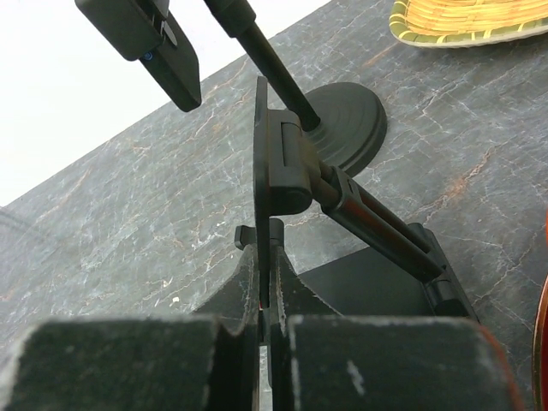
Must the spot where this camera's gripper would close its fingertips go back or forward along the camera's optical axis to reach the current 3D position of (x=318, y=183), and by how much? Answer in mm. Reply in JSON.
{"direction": "back", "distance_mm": 33}

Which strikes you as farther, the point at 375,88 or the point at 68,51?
the point at 68,51

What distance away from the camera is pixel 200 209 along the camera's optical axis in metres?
0.34

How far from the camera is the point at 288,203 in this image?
0.10m

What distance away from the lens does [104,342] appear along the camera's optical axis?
33 millimetres

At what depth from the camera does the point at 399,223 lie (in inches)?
5.94

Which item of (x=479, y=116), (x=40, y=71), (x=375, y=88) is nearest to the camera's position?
(x=479, y=116)

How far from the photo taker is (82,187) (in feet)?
1.76

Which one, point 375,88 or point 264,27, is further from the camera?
point 264,27

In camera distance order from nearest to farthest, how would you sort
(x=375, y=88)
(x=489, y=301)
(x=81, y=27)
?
(x=489, y=301)
(x=375, y=88)
(x=81, y=27)

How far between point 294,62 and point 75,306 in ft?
1.21

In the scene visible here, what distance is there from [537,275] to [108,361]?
0.19 metres

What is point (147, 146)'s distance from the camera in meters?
0.48

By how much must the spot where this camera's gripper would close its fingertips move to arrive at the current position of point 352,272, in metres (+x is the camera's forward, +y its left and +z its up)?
(0.057, -0.051, -0.020)

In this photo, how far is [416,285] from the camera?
0.18m

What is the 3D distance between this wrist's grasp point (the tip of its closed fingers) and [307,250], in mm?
96

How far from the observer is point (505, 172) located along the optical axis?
0.20 metres

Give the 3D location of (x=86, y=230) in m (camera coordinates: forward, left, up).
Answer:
(0.448, 0.250, -0.033)

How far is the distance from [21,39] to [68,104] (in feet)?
0.36

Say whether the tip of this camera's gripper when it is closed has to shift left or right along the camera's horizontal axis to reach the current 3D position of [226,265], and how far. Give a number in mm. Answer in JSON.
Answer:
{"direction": "left", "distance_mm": 36}

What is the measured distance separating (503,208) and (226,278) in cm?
19.3

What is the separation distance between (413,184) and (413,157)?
0.075ft

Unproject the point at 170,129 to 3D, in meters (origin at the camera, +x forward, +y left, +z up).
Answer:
(0.473, 0.144, 0.108)

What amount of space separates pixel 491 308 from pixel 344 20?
34.0 centimetres

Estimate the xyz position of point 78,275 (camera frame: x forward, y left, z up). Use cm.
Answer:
(39.7, 23.2, -8.3)

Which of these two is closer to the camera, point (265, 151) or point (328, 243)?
point (265, 151)

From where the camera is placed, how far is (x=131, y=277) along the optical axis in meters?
0.34
